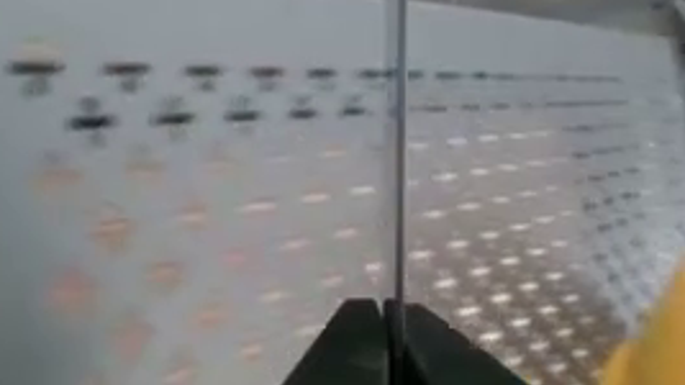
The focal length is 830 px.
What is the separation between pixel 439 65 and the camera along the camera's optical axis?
20.1 centimetres

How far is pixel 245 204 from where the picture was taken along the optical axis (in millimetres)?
143

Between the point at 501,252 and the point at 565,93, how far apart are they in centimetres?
7.1

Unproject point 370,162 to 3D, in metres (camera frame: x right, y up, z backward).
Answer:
(0.006, 0.006, -0.173)

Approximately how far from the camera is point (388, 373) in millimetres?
84

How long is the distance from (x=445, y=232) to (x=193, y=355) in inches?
3.18

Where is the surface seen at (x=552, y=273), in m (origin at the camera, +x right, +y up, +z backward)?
(0.058, -0.023, -0.233)

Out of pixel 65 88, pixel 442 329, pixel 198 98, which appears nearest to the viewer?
pixel 442 329

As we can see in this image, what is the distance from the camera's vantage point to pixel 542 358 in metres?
0.222

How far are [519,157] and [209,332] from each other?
0.122 metres

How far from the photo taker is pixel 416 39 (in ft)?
0.637

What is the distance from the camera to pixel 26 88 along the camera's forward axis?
0.112m

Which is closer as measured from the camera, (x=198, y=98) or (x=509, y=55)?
(x=198, y=98)

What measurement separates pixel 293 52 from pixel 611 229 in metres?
0.153

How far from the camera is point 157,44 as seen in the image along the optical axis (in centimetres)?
13.2

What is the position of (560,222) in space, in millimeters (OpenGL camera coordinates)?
(63, -9, -242)

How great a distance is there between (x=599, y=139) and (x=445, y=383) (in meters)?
0.211

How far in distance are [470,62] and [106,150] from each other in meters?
0.117

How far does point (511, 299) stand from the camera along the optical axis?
8.39 inches

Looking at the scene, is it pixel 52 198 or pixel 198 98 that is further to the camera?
pixel 198 98

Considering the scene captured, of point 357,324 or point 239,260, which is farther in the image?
point 239,260

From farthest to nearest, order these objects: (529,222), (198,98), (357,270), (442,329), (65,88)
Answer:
1. (529,222)
2. (357,270)
3. (198,98)
4. (65,88)
5. (442,329)

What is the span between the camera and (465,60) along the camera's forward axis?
0.212m
